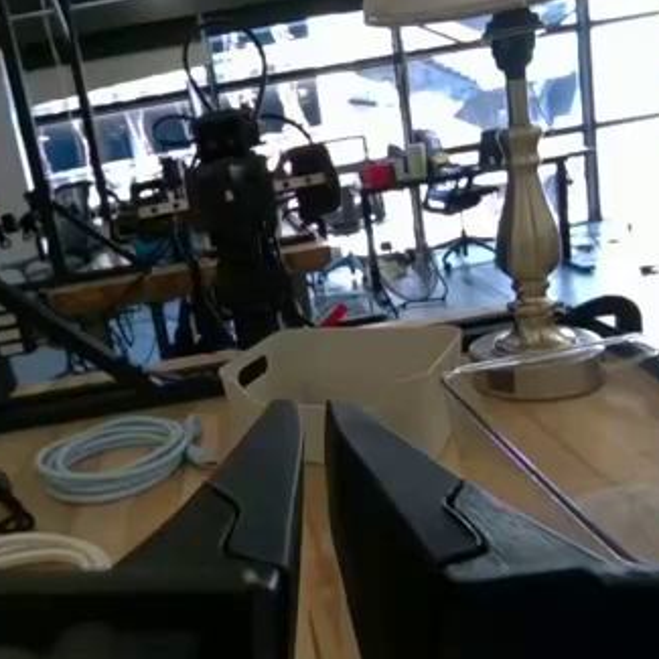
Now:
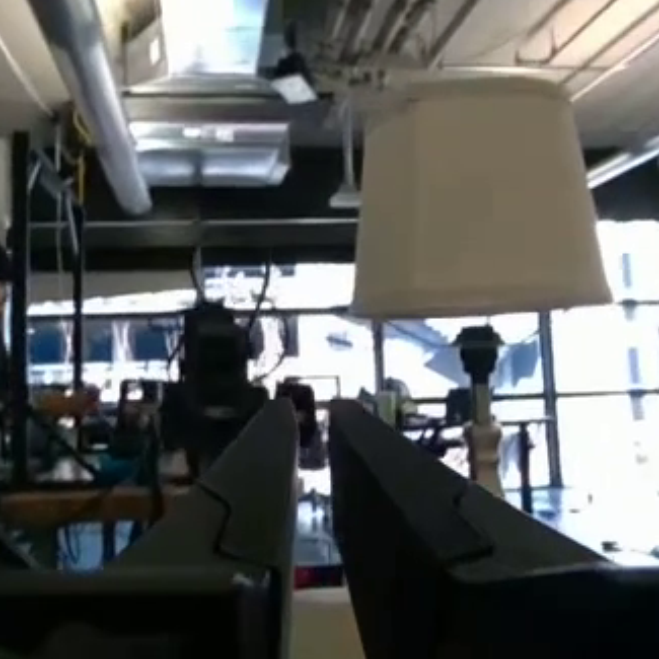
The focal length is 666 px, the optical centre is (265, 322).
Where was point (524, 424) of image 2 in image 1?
[561, 160]
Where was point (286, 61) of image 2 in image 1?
out of view
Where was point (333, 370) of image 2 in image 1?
[358, 130]
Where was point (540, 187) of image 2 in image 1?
out of view
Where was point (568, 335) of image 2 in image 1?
[610, 58]
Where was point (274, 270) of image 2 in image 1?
[284, 31]
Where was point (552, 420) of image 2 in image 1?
[592, 152]
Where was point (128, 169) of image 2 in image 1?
out of view
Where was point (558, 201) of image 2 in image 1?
out of view
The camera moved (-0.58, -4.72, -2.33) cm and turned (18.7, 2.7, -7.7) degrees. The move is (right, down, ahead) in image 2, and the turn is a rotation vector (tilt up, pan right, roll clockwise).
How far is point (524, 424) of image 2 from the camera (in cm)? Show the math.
Match in image 1: (561, 160)
Lens distortion: small
Without the rotation = (561, 160) rotated by (-18.7, -2.7, 7.7) degrees = (524, 418)
Parallax in y = 418 - 424 = -6 px, too small to triangulate
Depth ≈ 465.3 cm
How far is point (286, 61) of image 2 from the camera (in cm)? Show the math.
Match in image 1: out of view, so can't triangulate
Depth ≈ 382.3 cm
